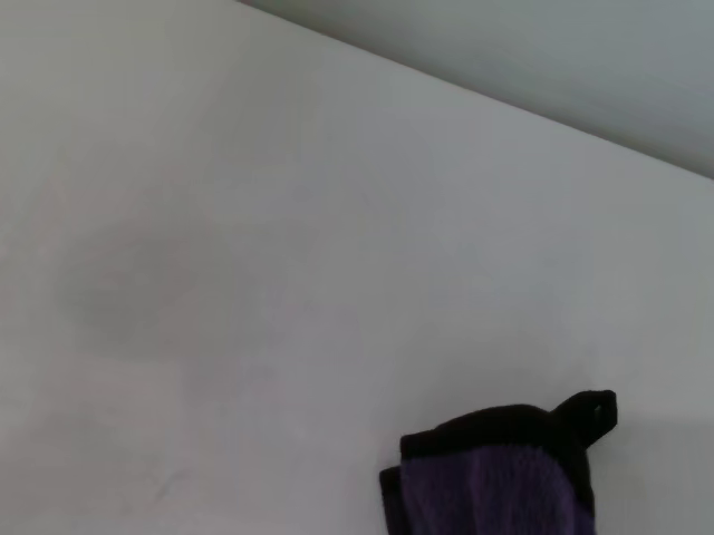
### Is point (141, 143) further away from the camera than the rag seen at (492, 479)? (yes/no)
yes

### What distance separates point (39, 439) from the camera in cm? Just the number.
25.2

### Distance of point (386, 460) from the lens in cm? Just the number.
25.3

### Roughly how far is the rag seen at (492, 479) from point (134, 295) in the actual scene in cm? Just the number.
16.2

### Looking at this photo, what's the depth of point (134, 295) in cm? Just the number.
28.4

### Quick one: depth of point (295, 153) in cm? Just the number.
32.7

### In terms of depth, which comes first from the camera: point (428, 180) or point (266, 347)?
point (266, 347)

